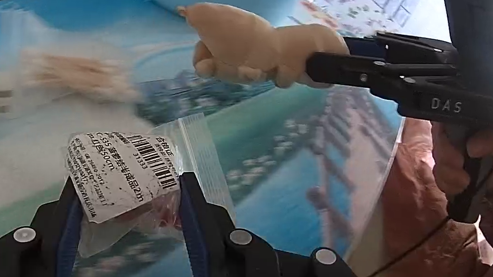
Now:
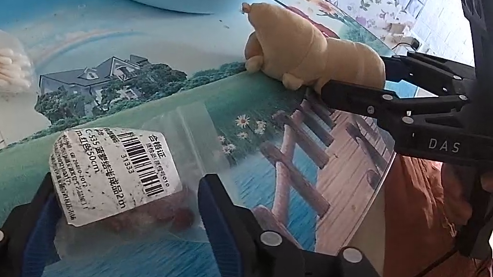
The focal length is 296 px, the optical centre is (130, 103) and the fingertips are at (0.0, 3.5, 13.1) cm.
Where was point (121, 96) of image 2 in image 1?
[201, 104]
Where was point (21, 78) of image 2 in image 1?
[127, 88]
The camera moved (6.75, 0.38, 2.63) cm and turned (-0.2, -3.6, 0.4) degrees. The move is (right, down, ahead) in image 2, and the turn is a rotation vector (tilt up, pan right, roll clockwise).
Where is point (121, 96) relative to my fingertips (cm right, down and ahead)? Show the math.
In image 1: (201, 104)
Lens distortion: small
Without the rotation = (201, 104) rotated by (0.2, 3.6, -0.4) degrees = (221, 102)
Parallax in x = 221 - 121 = 100 px
Pixels from centre = 221 - 130 = 91 px
Depth = (focal length × move right - pixels from centre × move ahead) / parallax = (296 × 6.75 - 91 × 2.63) / 100 = (1998 - 239.33) / 100 = 1758.67 / 100 = 17.6 cm
Right of the camera = (x - centre x) × depth / focal length = (121 - 130) × 17.6 / 296 = -0.5 cm
Down from the camera = (y - centre y) × depth / focal length = (96 - 103) × 17.6 / 296 = -0.4 cm
Offset = (right, down, depth) - fingertips = (-0.5, -0.4, 17.6) - (0.0, 3.5, 13.1) = (-0.5, -3.9, 4.5) cm
Between the fingers? no
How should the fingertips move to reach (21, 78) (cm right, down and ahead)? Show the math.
In image 1: (127, 88)
Lens distortion: small
Without the rotation = (127, 88) rotated by (0.2, 3.6, -0.4) degrees = (146, 87)
Parallax in x = 146 - 21 = 125 px
Pixels from centre = 146 - 130 = 16 px
Depth = (focal length × move right - pixels from centre × move ahead) / parallax = (296 × 6.75 - 16 × 2.63) / 125 = (1998 - 42.08) / 125 = 1955.92 / 125 = 15.6 cm
Right of the camera ≈ -6.1 cm
Down from the camera ≈ -1.4 cm
Offset = (right, down, depth) - fingertips = (-6.1, -1.4, 15.6) - (0.0, 3.5, 13.1) = (-6.1, -4.9, 2.5) cm
Between the fingers? no
